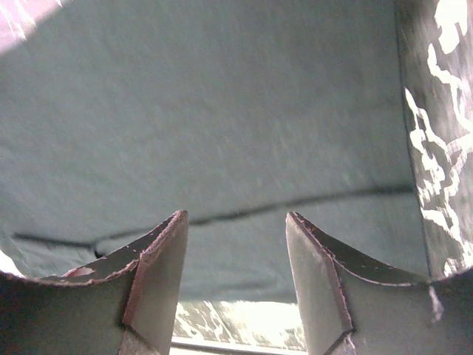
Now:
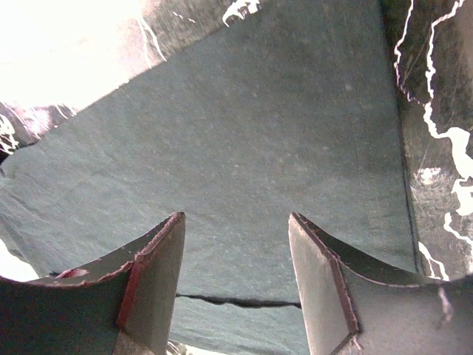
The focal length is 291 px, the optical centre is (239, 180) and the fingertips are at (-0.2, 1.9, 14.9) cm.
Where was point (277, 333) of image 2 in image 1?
[264, 253]
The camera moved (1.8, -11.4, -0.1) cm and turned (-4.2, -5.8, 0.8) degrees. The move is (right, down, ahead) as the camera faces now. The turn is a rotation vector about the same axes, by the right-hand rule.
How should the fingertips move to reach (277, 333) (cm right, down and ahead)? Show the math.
Same point in image 1: (264, 253)
Lens distortion: small
With the camera's turn undone = (264, 253) rotated by (4.2, 5.8, -0.8) degrees = (294, 231)
Shift in y = 231 - 333 = -102 px
Pixels from centre = 231 - 180 = 51 px
Depth = (focal length * move down - pixels from centre * move ahead) / shift = (291 * (-11.4) - 51 * (-0.1)) / (-102) = (-3317.4 - (-5.1)) / (-102) = -3312.3 / (-102) = 32.5 cm
Right of the camera = (x - centre x) * depth / focal length = (277 - 239) * 32.5 / 291 = 4.2 cm
Down from the camera = (y - centre y) * depth / focal length = (333 - 180) * 32.5 / 291 = 17.1 cm
Offset = (right, down, depth) - fingertips = (4.2, 17.1, 32.5) - (-0.2, 1.9, 14.9) = (4.4, 15.2, 17.6) cm
Between the fingers? no
